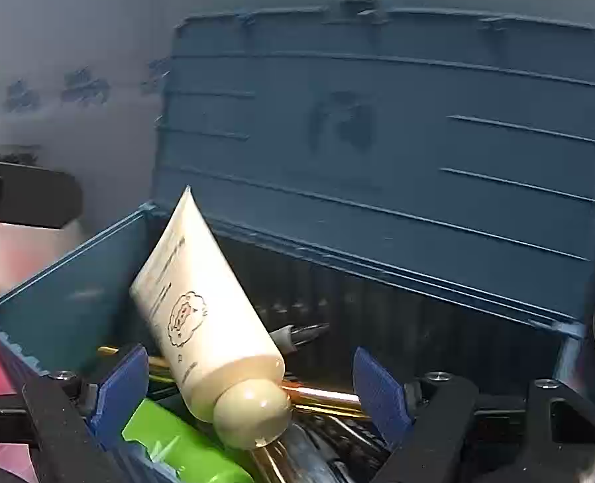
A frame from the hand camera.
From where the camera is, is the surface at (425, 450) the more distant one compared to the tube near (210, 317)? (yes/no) No.
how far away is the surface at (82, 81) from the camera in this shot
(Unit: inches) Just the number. 13.6
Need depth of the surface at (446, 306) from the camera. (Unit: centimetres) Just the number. 16.9
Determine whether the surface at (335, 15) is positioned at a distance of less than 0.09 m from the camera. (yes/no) No.
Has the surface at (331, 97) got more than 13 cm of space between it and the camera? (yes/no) Yes.
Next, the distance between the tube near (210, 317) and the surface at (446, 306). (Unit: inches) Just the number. 3.3
